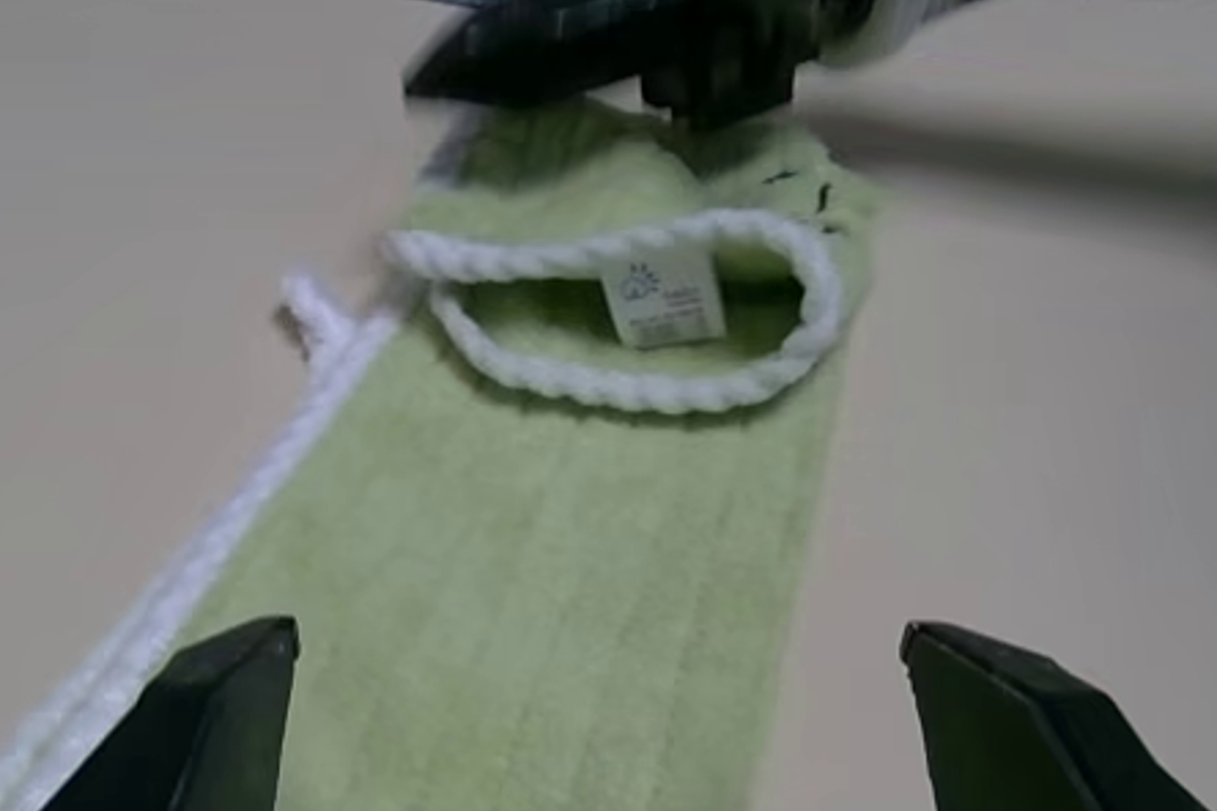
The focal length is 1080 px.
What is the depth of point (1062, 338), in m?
0.301
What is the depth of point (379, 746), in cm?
20.9
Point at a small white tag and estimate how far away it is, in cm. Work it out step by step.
Pixel: (659, 291)
Edges: (610, 305), (716, 288)
Span in the image = √((716 - 610)² + (305 - 288)²) = 107 px
Physical span ≈ 2.6 cm
Distance = focal length · physical span / span in the image = 1080 · 2.6 / 107 = 26.2 cm
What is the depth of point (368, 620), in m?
0.231
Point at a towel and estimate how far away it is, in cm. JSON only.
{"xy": [538, 584], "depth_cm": 23.4}
